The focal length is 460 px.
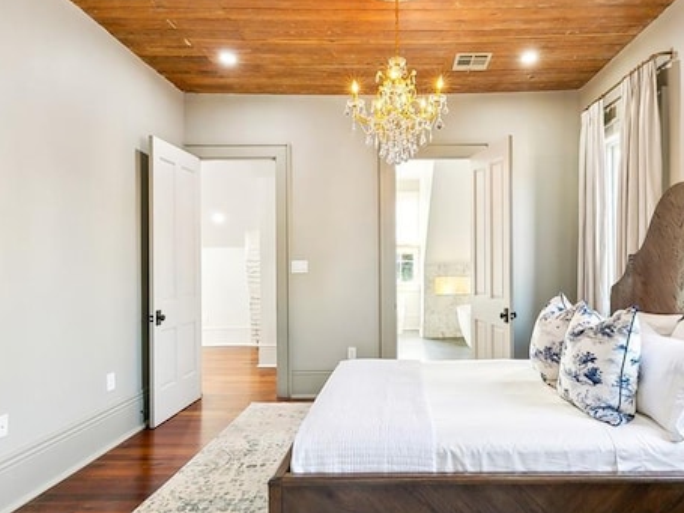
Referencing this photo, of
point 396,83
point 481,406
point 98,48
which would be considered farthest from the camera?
point 98,48

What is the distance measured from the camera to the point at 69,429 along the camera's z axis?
2976 mm

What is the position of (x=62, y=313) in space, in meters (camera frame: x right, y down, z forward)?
(-1.62, 0.34, 2.92)

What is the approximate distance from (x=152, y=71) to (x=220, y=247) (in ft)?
12.4

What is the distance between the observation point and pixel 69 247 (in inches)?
117

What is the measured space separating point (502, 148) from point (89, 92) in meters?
2.93

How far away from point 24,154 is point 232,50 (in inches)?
61.0

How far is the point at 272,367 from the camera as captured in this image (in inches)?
223

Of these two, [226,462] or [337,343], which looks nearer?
[226,462]

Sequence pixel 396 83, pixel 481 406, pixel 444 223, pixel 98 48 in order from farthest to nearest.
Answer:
pixel 444 223 → pixel 98 48 → pixel 396 83 → pixel 481 406

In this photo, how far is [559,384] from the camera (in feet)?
6.63

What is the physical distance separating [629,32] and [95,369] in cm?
424

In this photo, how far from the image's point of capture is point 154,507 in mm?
2453

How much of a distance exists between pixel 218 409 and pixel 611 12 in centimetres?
418

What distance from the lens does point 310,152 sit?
4371 mm

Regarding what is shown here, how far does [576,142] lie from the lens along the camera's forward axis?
13.2ft

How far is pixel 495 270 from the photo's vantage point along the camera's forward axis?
12.2ft

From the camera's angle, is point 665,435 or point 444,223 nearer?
point 665,435

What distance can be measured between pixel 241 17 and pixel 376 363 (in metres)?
2.34

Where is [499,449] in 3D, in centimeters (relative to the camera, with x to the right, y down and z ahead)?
(58, 70, 162)

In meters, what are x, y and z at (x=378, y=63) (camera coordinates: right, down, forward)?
(0.30, -1.51, 3.60)

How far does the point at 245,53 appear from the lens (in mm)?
3536

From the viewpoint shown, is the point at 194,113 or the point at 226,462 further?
the point at 194,113
